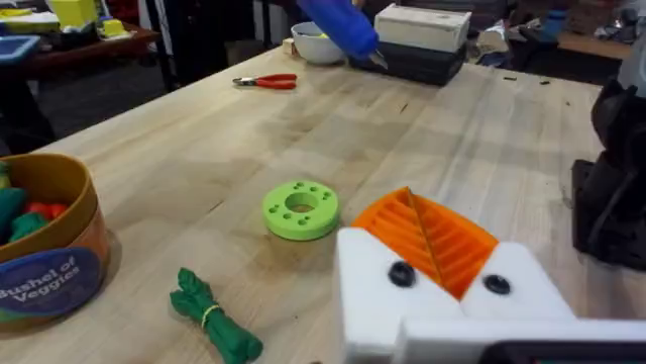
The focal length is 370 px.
point (572, 99) distance from lens (cm): 75.1
distance camera to point (239, 333) (cm): 28.8
range to point (234, 152) (cm): 54.9
point (267, 38) camera distance (cm): 246.4
